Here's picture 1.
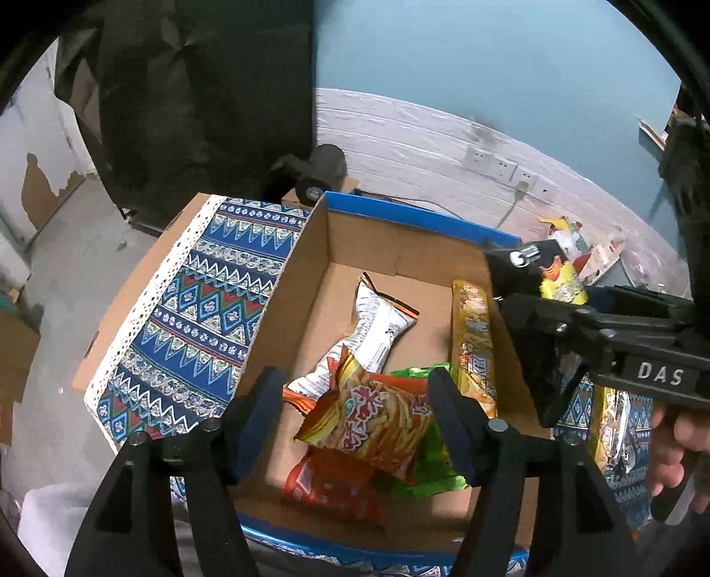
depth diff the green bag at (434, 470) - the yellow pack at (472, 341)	-2.1in
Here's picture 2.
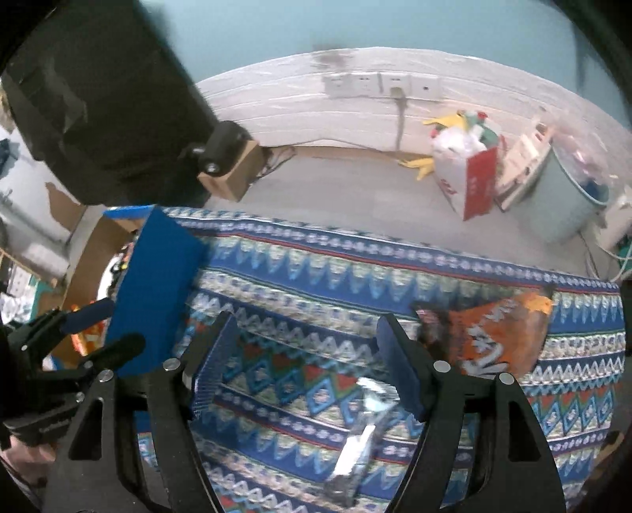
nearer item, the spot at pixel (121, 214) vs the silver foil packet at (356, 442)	the silver foil packet at (356, 442)
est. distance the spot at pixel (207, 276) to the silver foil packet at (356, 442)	10.2in
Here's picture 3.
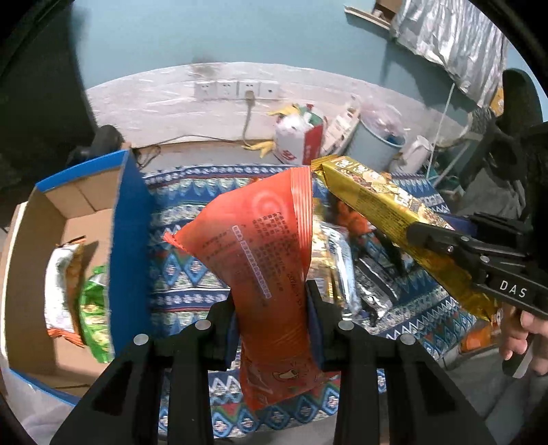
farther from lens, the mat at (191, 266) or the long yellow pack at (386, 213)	the mat
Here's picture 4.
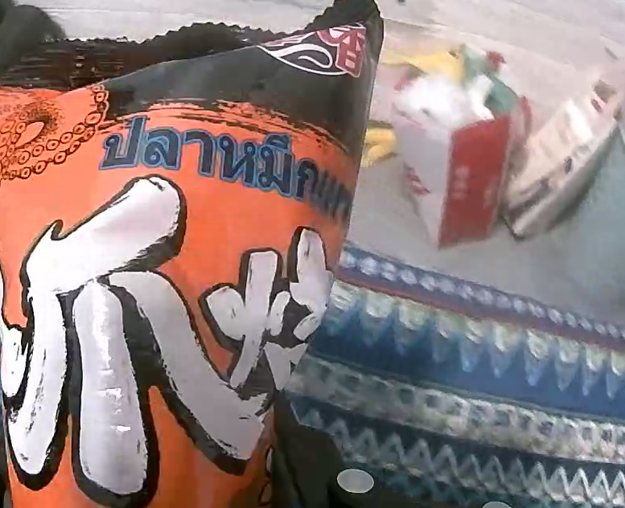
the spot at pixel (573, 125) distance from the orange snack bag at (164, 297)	31.6in
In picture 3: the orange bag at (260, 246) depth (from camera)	4.0in
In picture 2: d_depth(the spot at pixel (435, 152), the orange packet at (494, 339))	13.4in
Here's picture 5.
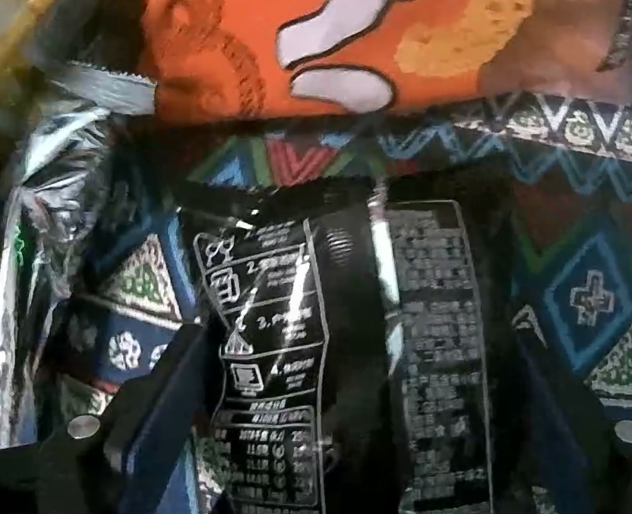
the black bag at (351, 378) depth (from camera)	3.7in
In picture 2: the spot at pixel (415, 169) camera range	28.8in
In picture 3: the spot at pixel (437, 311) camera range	11.1in
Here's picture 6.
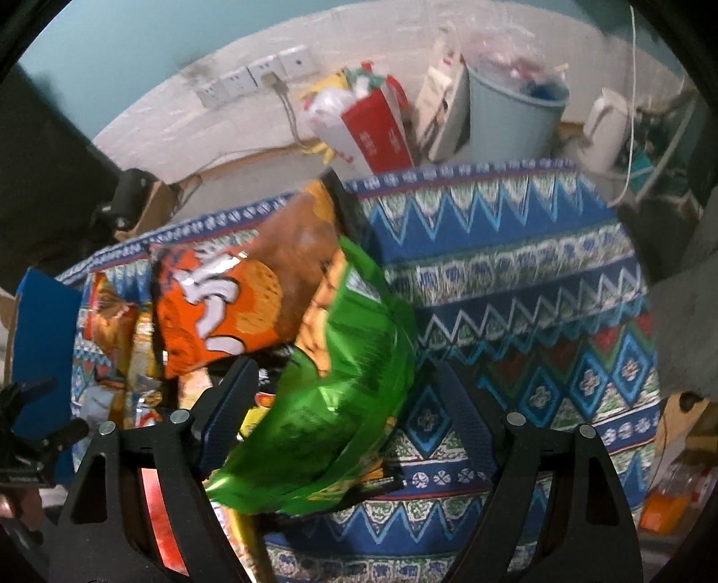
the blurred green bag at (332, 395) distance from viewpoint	3.7in
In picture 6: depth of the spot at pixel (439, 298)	6.8in
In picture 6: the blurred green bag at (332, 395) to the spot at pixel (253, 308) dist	2.7in
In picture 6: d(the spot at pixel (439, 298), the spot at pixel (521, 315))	2.2in
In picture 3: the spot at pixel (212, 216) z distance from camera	4.0in
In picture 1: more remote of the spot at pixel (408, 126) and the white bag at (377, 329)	the spot at pixel (408, 126)
